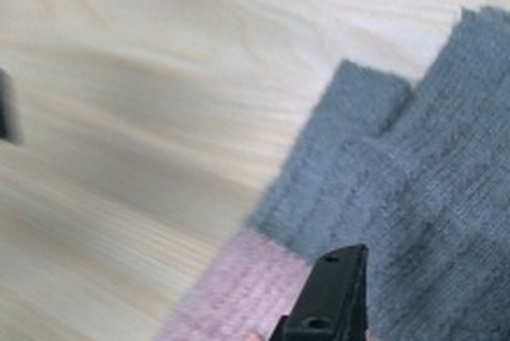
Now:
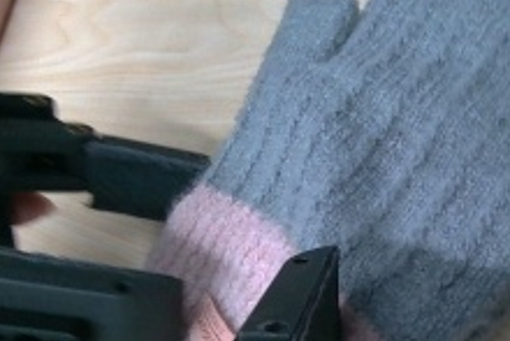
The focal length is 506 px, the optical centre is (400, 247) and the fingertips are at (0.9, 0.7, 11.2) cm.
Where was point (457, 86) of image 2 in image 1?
[500, 192]
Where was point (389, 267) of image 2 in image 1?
[434, 336]
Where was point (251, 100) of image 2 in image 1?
[301, 156]
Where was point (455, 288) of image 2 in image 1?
out of view
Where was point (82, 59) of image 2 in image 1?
[70, 37]
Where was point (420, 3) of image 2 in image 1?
[469, 104]
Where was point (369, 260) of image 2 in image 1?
[416, 328]
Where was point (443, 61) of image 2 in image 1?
[489, 165]
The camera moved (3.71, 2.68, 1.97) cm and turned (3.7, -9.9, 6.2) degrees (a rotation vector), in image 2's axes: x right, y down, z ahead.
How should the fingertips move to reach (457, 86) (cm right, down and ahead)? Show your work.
In image 1: (500, 192)
Lens distortion: small
With the camera's turn undone = (500, 192) rotated by (-3.7, 9.9, -6.2) degrees = (589, 207)
Disparity in x = 589 - 457 = 132 px
Pixels from centre = 589 - 400 = 189 px
Depth = (focal length * move right - pixels from centre * move ahead) / disparity = (506 * 3.71 - 189 * 1.97) / 132 = (1877.26 - 372.33) / 132 = 1504.93 / 132 = 11.4 cm
Right of the camera = (x - centre x) * depth / focal length = (457 - 400) * 11.4 / 506 = 1.3 cm
Down from the camera = (y - centre y) * depth / focal length = (86 - 247) * 11.4 / 506 = -3.6 cm
From the fingertips = (right, down, depth) - fingertips = (1.3, -3.6, 11.4) - (0.9, 0.7, 11.2) = (0.4, -4.3, 0.2) cm
Is that point where the fingertips would close? no
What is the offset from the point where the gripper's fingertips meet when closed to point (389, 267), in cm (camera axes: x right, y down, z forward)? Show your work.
In image 1: (434, 336)
Lens distortion: small
With the camera's turn undone = (434, 336) rotated by (-3.7, 9.9, -6.2) degrees = (537, 364)
Disparity in x = 537 - 389 = 148 px
Pixels from centre = 537 - 400 = 137 px
Depth = (focal length * move right - pixels from centre * move ahead) / disparity = (506 * 3.71 - 137 * 1.97) / 148 = (1877.26 - 269.89) / 148 = 1607.37 / 148 = 10.9 cm
Right of the camera = (x - centre x) * depth / focal length = (389 - 400) * 10.9 / 506 = -0.2 cm
Down from the camera = (y - centre y) * depth / focal length = (267 - 247) * 10.9 / 506 = 0.4 cm
From the fingertips = (right, down, depth) - fingertips = (-0.2, 0.4, 10.9) - (0.9, 0.7, 11.2) = (-1.1, -0.3, -0.3) cm
Is that point where the fingertips would close? yes
